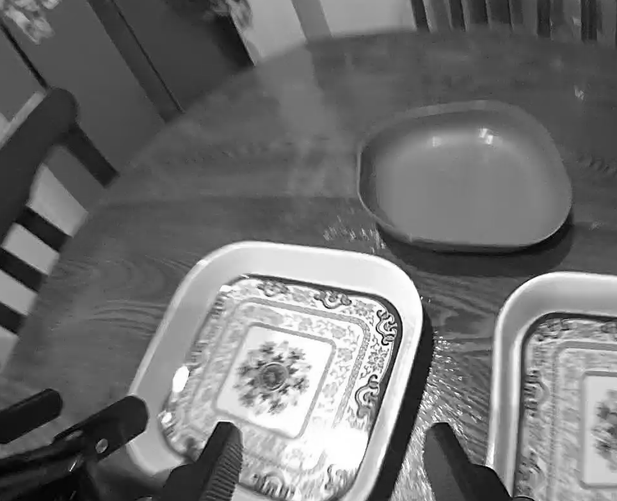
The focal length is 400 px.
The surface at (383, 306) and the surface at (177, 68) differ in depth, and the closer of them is the surface at (383, 306).
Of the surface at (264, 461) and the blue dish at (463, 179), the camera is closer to the surface at (264, 461).
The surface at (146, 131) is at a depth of 1122 millimetres.
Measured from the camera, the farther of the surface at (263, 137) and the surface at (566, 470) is the surface at (263, 137).
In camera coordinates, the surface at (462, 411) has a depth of 171 millimetres.
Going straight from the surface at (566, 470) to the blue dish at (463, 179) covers 196 millimetres.
